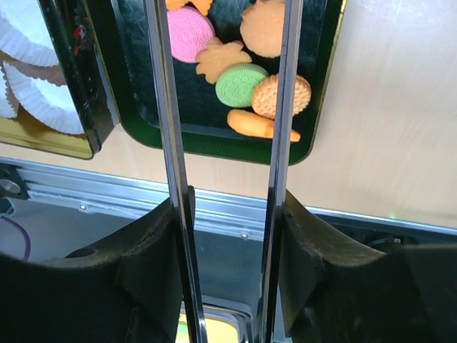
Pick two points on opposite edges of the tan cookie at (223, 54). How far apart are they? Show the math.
Real span ≈ 4.2 cm
Edges: (196, 70), (242, 43)
Span in the image = √((242 − 196)² + (70 − 43)²) = 53 px
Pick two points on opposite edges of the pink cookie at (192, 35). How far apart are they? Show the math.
Real span ≈ 4.3 cm
Edges: (189, 7), (195, 62)
Span in the image = √((195 − 189)² + (62 − 7)²) = 55 px
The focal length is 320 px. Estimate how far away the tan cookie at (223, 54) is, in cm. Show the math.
Depth = focal length × real span ÷ span in the image = 320 × 4.2 ÷ 53 = 25.4 cm
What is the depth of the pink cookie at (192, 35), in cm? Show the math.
Depth = focal length × real span ÷ span in the image = 320 × 4.3 ÷ 55 = 25.0 cm
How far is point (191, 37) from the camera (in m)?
0.247
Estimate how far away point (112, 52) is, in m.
0.266
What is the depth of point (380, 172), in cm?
32.3
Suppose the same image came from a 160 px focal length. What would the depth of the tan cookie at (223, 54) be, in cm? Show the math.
Depth = focal length × real span ÷ span in the image = 160 × 4.2 ÷ 53 = 12.7 cm
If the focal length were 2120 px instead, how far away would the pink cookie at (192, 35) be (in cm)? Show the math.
Depth = focal length × real span ÷ span in the image = 2120 × 4.3 ÷ 55 = 165.7 cm
